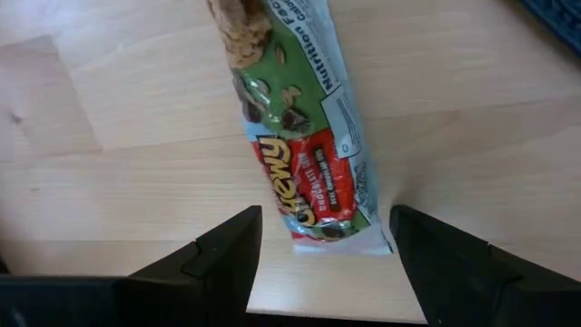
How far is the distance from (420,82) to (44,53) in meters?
0.13

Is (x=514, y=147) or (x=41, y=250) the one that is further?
(x=41, y=250)

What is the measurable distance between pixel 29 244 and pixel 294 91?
16.8 cm

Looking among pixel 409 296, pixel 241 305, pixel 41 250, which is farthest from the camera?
pixel 41 250

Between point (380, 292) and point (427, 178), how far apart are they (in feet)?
0.17

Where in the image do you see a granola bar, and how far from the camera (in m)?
(295, 127), 0.076 m

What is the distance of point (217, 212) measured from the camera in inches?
4.58

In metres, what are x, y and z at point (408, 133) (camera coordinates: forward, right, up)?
(0.089, 0.035, 0.010)

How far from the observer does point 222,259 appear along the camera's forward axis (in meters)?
0.07

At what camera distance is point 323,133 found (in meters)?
0.08

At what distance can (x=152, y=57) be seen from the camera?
0.10 meters

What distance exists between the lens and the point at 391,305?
0.12 meters

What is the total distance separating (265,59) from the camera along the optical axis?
0.07 meters

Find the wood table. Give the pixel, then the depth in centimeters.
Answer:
(136,108), 10.6 centimeters

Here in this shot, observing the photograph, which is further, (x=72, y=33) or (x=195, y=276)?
(x=72, y=33)

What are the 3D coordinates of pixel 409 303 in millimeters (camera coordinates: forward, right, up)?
(114, 46, -54)

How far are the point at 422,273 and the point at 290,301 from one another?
0.06 m

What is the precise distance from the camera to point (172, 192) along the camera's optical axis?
11.7cm

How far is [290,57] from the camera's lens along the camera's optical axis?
6.9 cm
